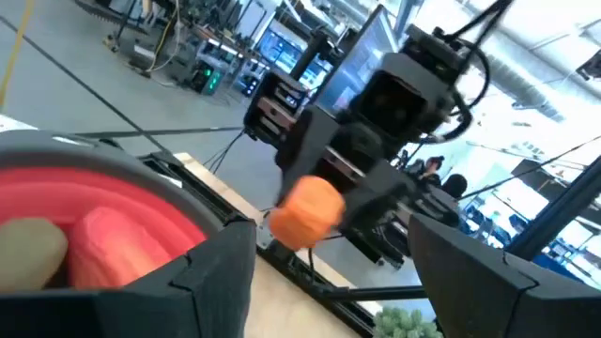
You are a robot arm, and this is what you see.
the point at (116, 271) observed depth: 0.20 m.
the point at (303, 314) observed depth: 0.60 m.
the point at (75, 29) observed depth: 3.77 m.
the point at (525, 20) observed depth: 3.45 m.
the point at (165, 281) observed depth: 0.06 m.
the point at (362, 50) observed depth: 1.05 m.
